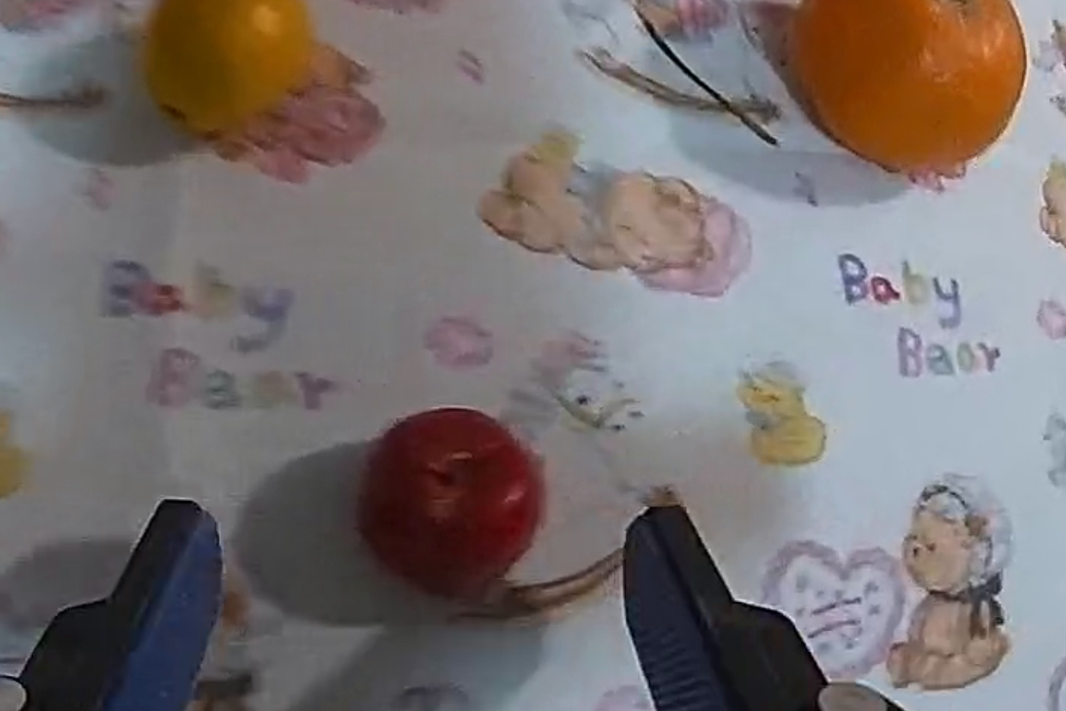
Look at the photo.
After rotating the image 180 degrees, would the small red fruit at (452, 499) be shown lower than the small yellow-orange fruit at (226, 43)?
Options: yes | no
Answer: no
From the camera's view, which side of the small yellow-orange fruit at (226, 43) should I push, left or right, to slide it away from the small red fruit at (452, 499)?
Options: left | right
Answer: right
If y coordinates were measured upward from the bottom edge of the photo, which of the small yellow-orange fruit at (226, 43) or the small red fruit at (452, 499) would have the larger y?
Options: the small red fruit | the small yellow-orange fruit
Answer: the small yellow-orange fruit
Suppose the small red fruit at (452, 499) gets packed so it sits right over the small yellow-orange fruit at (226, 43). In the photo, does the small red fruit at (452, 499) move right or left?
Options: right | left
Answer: left
